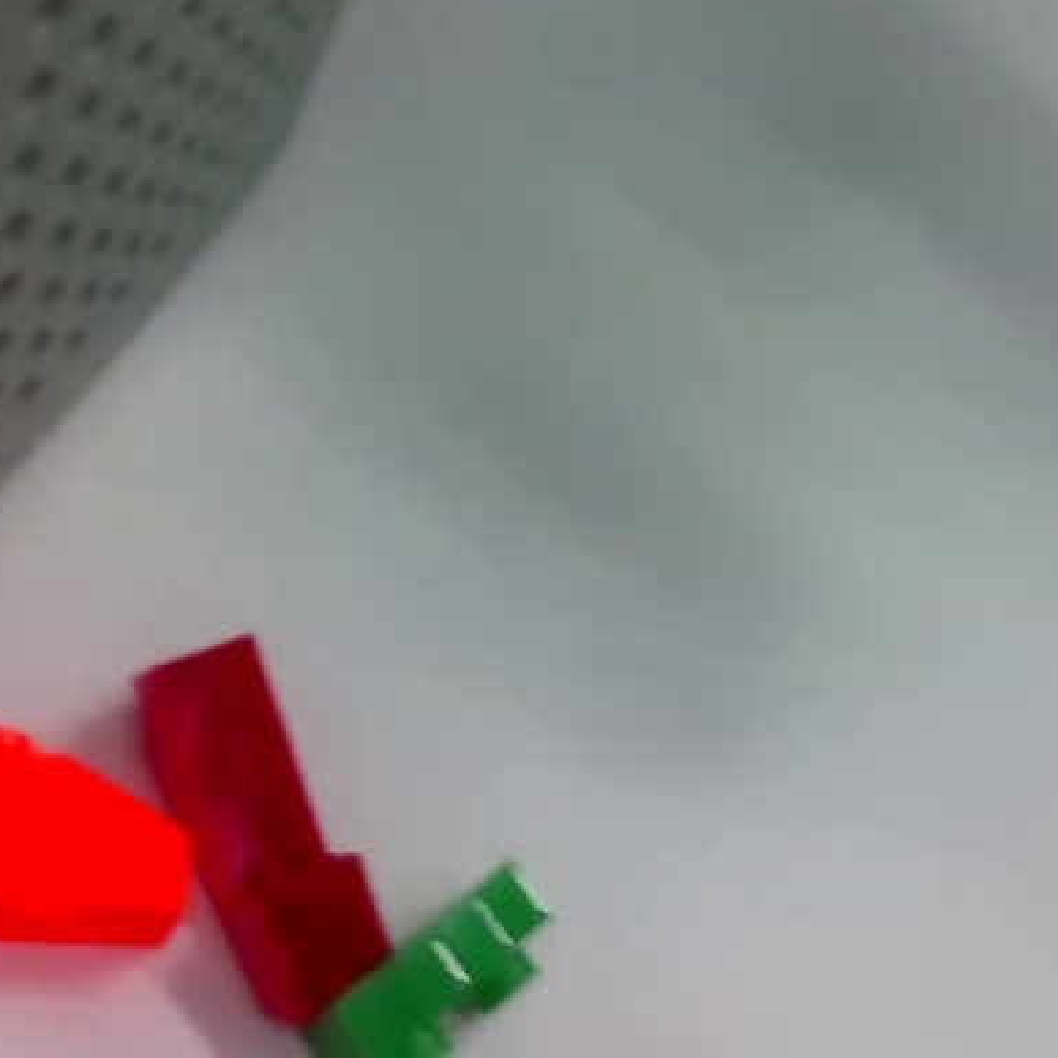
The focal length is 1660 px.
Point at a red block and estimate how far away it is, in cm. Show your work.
Position in the image: (293, 901)
Opposite edges: (186, 658), (337, 996)
Span in pixels = sqrt((337 - 186)**2 + (996 - 658)**2) = 370 px
Actual span ~ 4.8 cm
Distance from the camera = focal length * actual span / span in pixels = 1660 * 4.8 / 370 = 21.5 cm
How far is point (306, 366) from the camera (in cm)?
26.9
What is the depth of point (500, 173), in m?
0.311
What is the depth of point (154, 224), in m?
0.218
